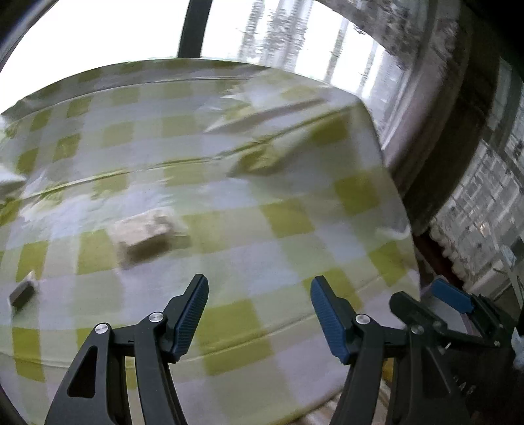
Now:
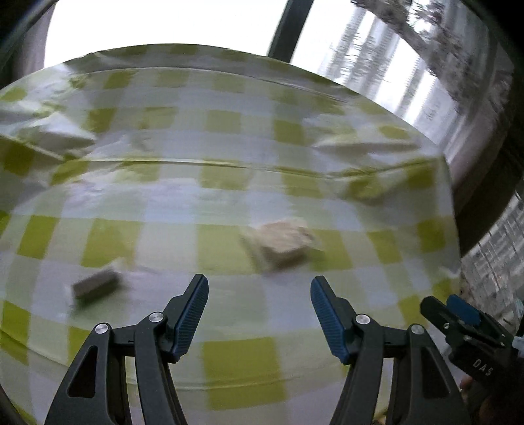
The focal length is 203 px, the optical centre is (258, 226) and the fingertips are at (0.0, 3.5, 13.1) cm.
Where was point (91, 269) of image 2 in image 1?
[18, 283]
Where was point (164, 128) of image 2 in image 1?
[70, 155]
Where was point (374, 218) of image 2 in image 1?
[271, 189]
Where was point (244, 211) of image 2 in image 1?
[119, 213]
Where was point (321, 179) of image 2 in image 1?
[208, 162]
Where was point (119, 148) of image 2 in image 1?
[39, 183]
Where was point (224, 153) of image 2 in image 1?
[114, 163]
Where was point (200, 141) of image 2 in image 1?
[96, 158]
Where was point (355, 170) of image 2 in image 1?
[247, 143]
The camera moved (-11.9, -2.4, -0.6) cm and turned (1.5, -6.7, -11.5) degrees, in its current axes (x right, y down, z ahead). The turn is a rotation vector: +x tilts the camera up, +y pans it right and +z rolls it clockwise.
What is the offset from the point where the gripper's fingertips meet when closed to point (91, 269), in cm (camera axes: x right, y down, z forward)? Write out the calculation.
In image 1: (18, 283)
Lens distortion: too large to triangulate
Depth by eye ≈ 12.8 cm
Right of the camera ≈ -14.5 cm
Down from the camera ≈ 3.7 cm
Offset = (right, down, depth) - fingertips = (-14.5, 3.7, 12.8) - (0.0, 3.5, 13.1) = (-14.5, 0.2, -0.3) cm
Between the fingers? no
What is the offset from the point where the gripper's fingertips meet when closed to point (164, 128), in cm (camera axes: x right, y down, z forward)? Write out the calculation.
In image 1: (70, 155)
Lens distortion: too large to triangulate
Depth by eye ≈ 25.6 cm
Right of the camera ≈ -14.2 cm
Down from the camera ≈ -14.8 cm
Offset = (right, down, depth) - fingertips = (-14.2, -14.8, 25.6) - (0.0, 3.5, 13.1) = (-14.2, -18.3, 12.5) cm
Between the fingers? no
